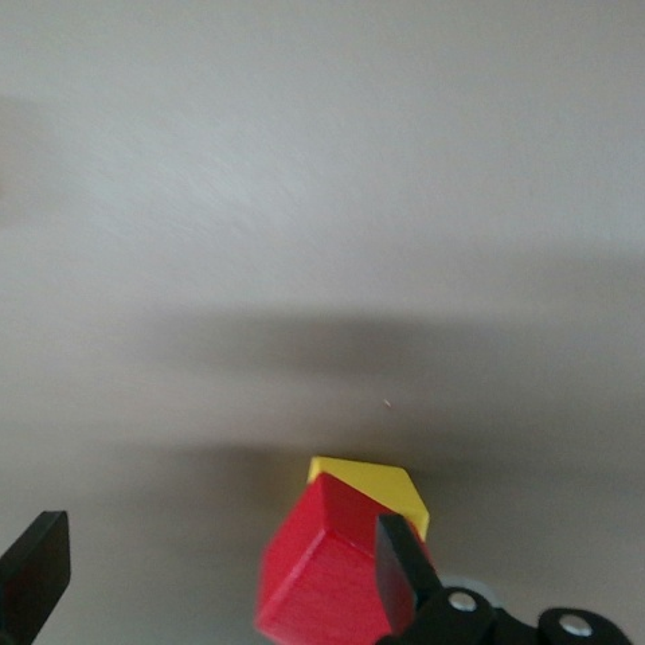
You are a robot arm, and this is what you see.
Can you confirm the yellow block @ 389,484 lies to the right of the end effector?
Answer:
yes
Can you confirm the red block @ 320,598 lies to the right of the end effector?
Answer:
yes
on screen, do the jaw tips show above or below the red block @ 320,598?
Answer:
above
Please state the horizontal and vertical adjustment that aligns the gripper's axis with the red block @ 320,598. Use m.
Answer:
0.035 metres to the right, then 0.044 metres down
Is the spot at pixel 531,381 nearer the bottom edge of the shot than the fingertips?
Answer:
no
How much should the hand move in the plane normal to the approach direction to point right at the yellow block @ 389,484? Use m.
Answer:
0.075 metres to the right, then 0.022 metres down
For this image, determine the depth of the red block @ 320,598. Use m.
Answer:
0.197 metres
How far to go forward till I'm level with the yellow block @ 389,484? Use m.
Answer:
0.088 metres
